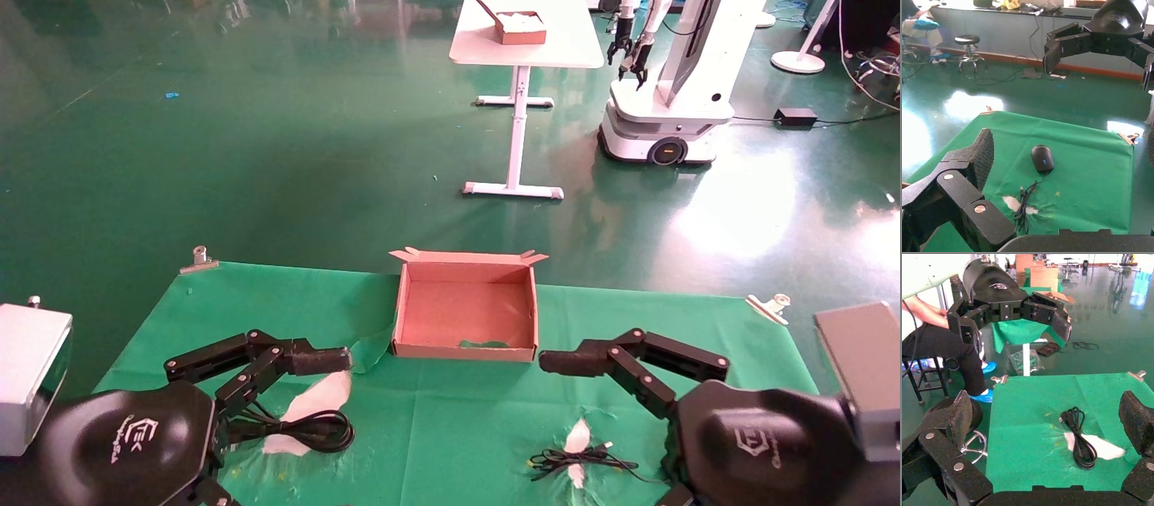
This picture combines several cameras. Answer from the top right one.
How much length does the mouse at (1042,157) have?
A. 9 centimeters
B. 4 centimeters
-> A
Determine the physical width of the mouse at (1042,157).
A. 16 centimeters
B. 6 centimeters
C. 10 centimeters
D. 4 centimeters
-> B
